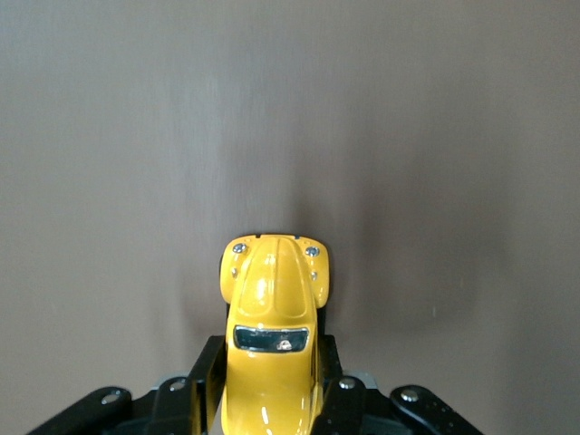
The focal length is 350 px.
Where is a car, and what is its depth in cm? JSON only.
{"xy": [275, 275], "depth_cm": 13.8}
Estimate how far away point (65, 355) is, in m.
0.169
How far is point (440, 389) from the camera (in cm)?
17.0
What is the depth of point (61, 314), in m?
0.167
